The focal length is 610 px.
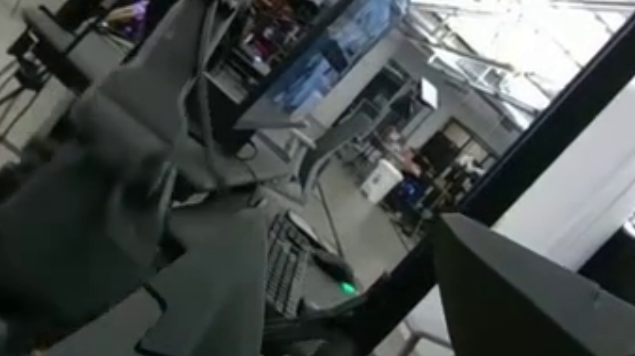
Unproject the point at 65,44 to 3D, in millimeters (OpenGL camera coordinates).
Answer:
(-468, 247, -1096)

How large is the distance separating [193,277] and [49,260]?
18.9cm

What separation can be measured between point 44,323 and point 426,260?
52.0cm

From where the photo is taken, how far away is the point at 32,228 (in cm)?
24.2

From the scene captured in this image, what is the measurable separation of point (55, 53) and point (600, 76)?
894 millimetres

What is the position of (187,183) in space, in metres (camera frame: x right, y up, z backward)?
(-0.218, -0.009, -1.014)

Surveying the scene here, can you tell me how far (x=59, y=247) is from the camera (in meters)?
0.25

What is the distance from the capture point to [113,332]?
0.06m

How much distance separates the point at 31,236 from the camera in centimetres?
24.0

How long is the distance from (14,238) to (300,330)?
1.718 feet

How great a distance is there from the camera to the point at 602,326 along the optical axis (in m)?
0.07

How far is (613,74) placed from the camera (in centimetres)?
63.3

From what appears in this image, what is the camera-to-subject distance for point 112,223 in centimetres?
26.6

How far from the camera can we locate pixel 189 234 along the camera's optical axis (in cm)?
107.0

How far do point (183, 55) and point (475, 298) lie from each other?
37.2 centimetres

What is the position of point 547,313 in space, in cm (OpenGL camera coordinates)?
(2.6, -1.5, -7.1)

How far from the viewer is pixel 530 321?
7.4 centimetres
